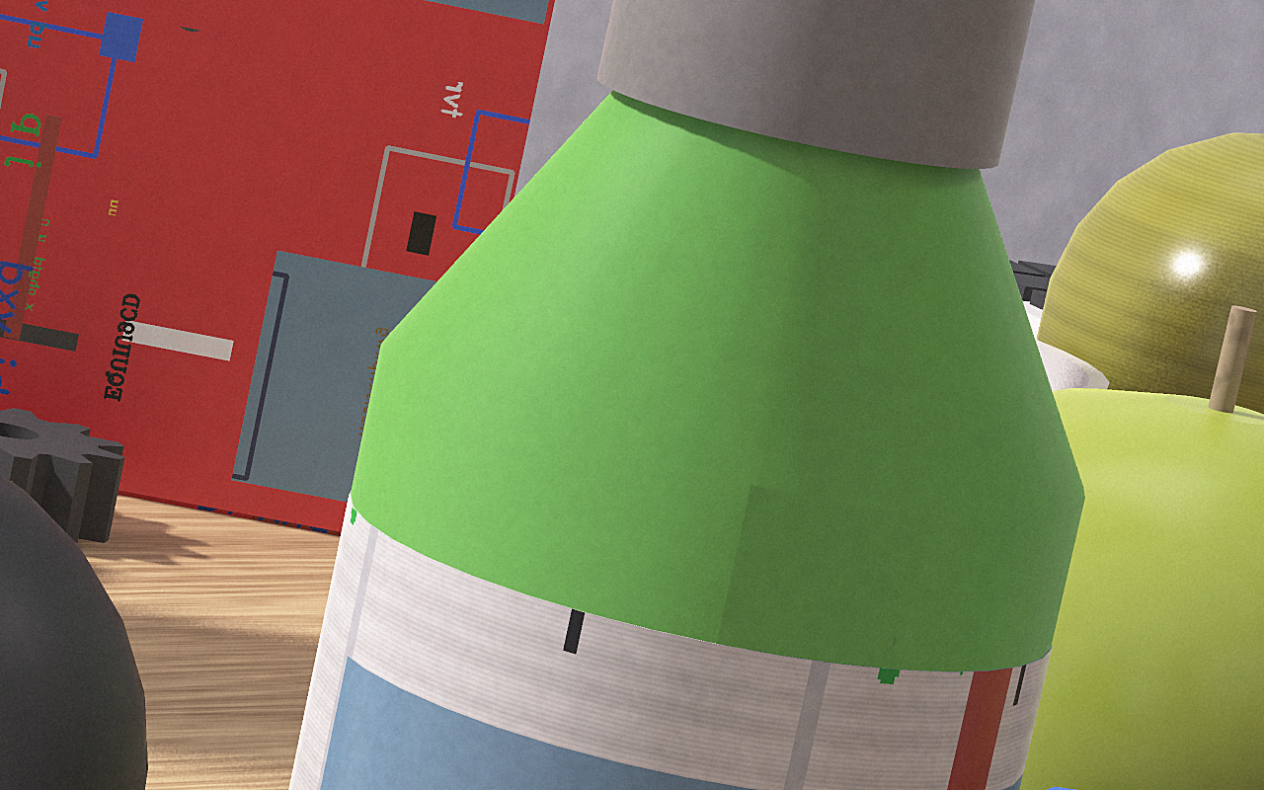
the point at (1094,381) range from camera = 75.0 centimetres
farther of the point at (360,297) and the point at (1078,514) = the point at (360,297)
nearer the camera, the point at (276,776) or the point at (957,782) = the point at (957,782)
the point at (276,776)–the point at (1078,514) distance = 21.0 centimetres
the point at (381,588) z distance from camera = 35.2 centimetres
